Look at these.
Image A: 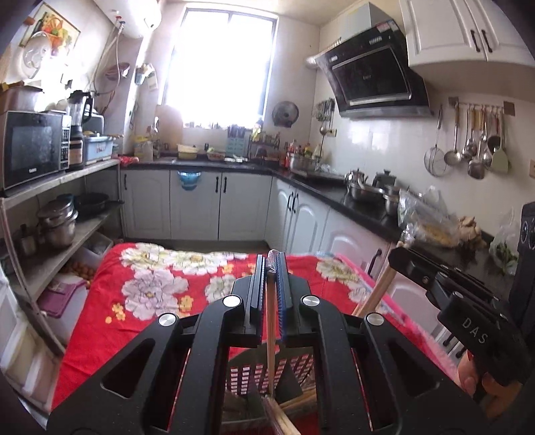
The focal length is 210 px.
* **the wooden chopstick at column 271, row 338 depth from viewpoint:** 12.2 cm
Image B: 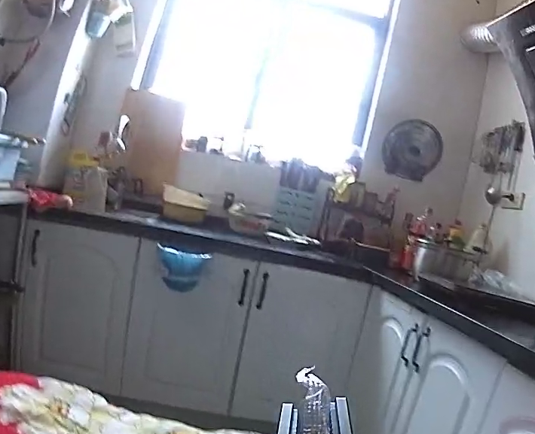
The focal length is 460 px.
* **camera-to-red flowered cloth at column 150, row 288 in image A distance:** 41.2 cm
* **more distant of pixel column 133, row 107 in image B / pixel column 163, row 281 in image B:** pixel column 133, row 107 in image B
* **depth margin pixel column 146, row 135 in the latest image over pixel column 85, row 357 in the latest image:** 53.7 cm
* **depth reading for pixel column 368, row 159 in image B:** 217.5 cm
